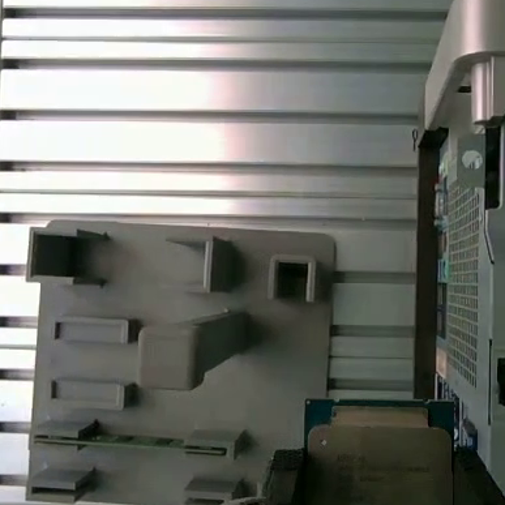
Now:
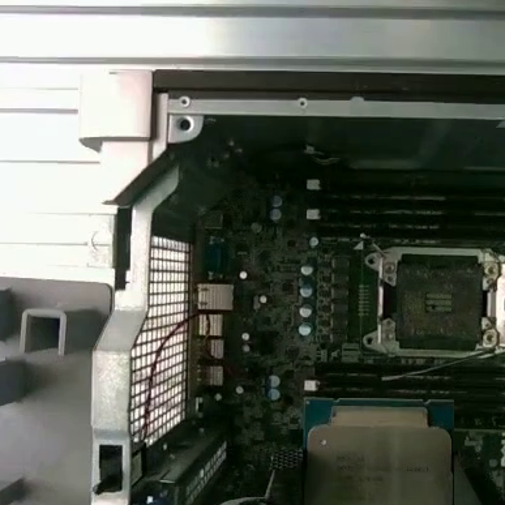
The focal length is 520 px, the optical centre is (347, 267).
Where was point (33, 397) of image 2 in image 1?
[259, 348]
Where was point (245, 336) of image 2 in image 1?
hidden
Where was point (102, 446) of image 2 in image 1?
[500, 360]
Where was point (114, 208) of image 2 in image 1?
[481, 128]
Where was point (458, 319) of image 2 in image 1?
out of view
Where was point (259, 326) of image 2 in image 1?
hidden
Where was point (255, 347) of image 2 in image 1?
hidden
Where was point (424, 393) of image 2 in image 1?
out of view
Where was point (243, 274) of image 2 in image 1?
hidden
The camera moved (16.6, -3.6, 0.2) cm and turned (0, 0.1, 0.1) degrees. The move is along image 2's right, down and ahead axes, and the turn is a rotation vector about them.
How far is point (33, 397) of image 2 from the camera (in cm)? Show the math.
Match in image 1: (259, 348)
Lens distortion: small
Corrected for the turn = (259, 348) rotated by (0, -0.1, -0.1) degrees = (258, 348)
Disparity in x = 258 - 33 = 225 px
Pixels from centre = 258 - 347 = -89 px
Depth = (focal length * move right - pixels from centre * move ahead) / disparity = (520 * 16.6 - (-89) * 0.2) / 225 = (8632 - (-17.8)) / 225 = 8649.8 / 225 = 38.4 cm
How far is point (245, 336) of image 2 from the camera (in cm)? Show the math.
Match in image 1: hidden, so can't triangulate
Estimated depth ≈ 35.1 cm
